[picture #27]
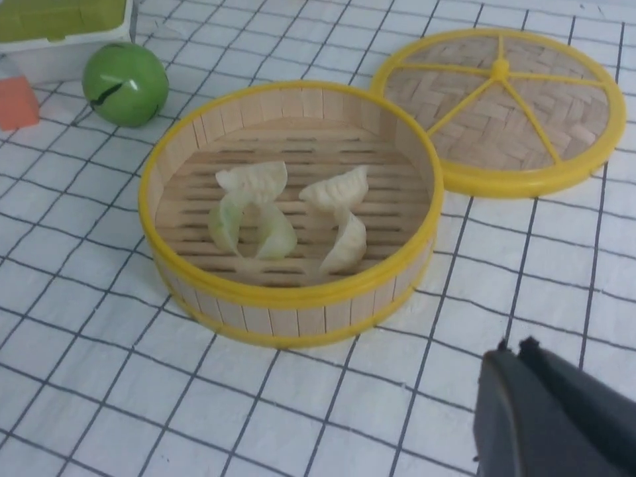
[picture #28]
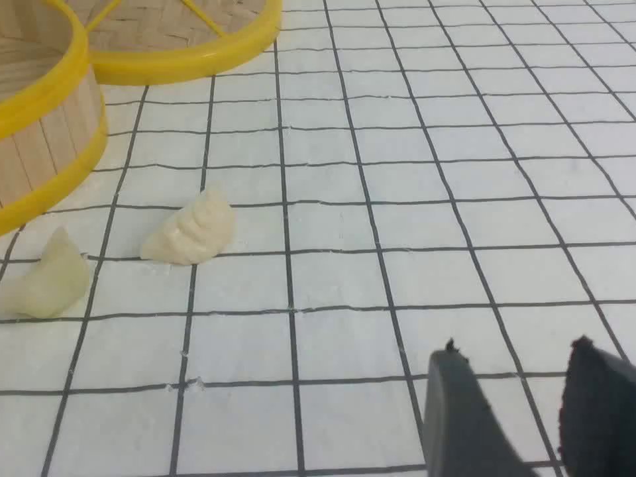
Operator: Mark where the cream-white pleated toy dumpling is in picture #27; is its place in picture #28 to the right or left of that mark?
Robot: Left.
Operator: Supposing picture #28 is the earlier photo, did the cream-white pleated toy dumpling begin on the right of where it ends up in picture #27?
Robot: No.
